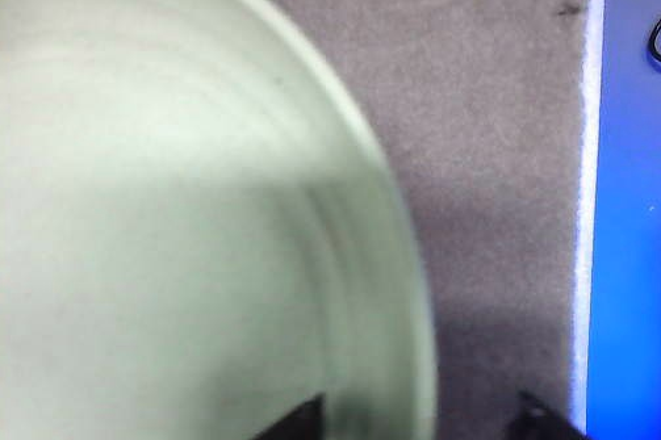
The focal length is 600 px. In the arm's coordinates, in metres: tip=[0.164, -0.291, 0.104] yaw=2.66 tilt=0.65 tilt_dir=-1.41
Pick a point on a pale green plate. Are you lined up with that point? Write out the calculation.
Pale green plate: at (206, 267)
Spot straight below the gripper: (419, 414)
Gap right in the image: about -0.048 m
Gap up in the image: about 0.035 m
Image right, in the arm's axes = (cos(yaw), sin(yaw)) = (cos(2.66), sin(2.66)) = (-0.886, 0.463)
Image up, in the arm's axes = (-sin(yaw), cos(yaw)) = (-0.463, -0.886)
Move = gap right * image right + gap up * image up = -0.048 * (-0.886, 0.463) + 0.035 * (-0.463, -0.886) = (0.026, -0.053) m
Goal = tip + move = (0.164, -0.291) + (0.026, -0.053) = (0.190, -0.344) m
Length of the move = sqrt(0.026^2 + (-0.053)^2) = 0.059 m
Lined up (within 0.02 m)? 0.059 >= 0.02, so no
